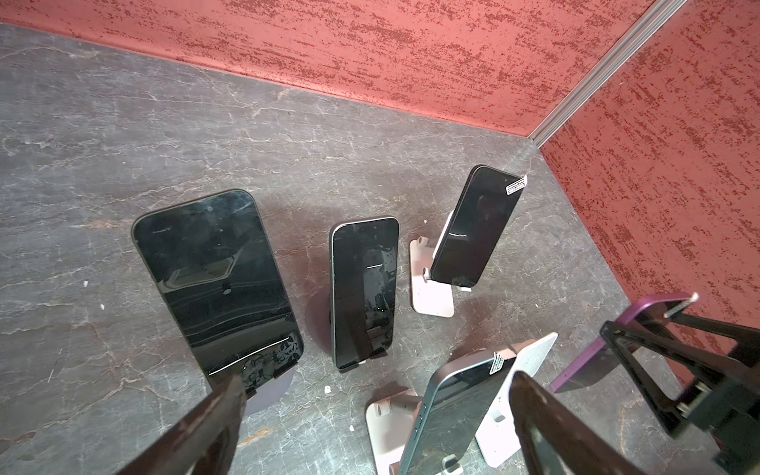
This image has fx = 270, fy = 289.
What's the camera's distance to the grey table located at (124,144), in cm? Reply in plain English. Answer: Seen from the camera, the grey table located at (124,144) lies at a depth of 34.5 centimetres.
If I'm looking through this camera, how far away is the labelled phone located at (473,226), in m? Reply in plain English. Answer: Measured from the camera, the labelled phone located at (473,226) is 0.324 metres away.
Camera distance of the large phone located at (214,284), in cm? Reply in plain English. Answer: The distance from the camera to the large phone located at (214,284) is 18.5 centimetres.
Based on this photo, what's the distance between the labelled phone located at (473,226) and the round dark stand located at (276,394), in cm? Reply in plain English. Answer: The distance from the labelled phone located at (473,226) to the round dark stand located at (276,394) is 27.8 centimetres.
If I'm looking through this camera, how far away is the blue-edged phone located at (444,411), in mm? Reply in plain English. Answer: The depth of the blue-edged phone located at (444,411) is 182 millimetres.
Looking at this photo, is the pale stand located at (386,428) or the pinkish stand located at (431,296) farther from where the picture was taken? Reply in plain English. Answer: For the pale stand located at (386,428) versus the pinkish stand located at (431,296), the deeper object is the pinkish stand.
